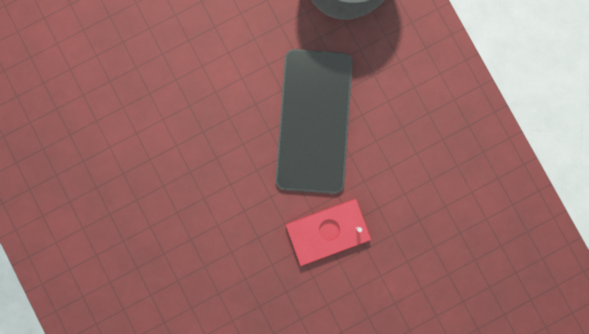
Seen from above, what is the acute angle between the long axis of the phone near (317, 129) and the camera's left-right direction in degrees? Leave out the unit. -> 86
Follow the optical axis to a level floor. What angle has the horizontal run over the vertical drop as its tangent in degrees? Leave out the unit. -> 4
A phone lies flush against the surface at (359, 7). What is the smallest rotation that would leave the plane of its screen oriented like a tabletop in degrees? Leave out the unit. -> 88
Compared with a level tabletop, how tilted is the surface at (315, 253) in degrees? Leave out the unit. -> 0
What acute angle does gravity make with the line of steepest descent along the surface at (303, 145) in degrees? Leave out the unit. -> 90
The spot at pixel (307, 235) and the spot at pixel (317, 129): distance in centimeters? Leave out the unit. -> 11.8
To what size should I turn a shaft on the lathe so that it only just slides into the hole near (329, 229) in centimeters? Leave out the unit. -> 2.4
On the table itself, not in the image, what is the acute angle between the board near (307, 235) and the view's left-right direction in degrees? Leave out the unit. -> 20
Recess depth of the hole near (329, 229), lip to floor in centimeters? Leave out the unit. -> 0.7
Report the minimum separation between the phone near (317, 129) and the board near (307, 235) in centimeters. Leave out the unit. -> 1.3
